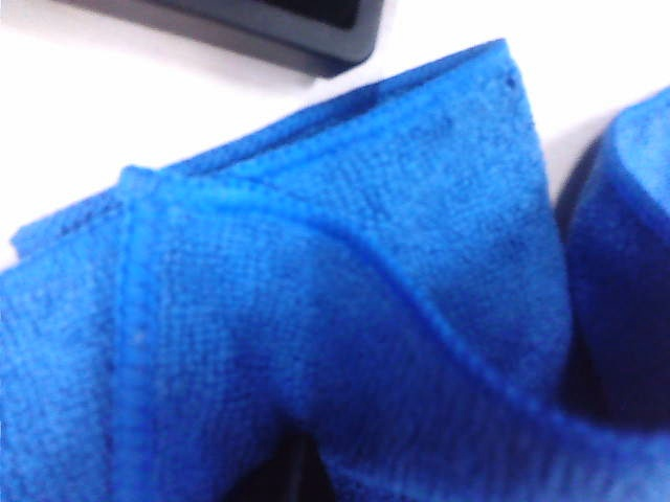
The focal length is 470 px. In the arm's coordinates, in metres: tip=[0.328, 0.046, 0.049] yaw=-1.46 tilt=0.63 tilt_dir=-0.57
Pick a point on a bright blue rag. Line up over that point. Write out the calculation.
Bright blue rag: at (345, 276)
Spot straight below the gripper: (290, 434)
Error right in the picture ≈ 0.010 m
Error up in the picture ≈ 0.033 m
Picture right, in the arm's axes = (cos(yaw), sin(yaw)) = (cos(-1.46), sin(-1.46)) = (0.111, -0.994)
Picture up, in the arm's axes = (-sin(yaw), cos(yaw)) = (0.994, 0.111)
Move = error right × picture right + error up × picture up = 0.010 × (0.111, -0.994) + 0.033 × (0.994, 0.111) = (0.034, -0.006) m
Goal = tip + move = (0.328, 0.046) + (0.034, -0.006) = (0.362, 0.040) m
Length of the move = √(0.034² + (-0.006)²) = 0.035 m
Already lined up (within 0.02 m)? 0.035 ≥ 0.02, so no
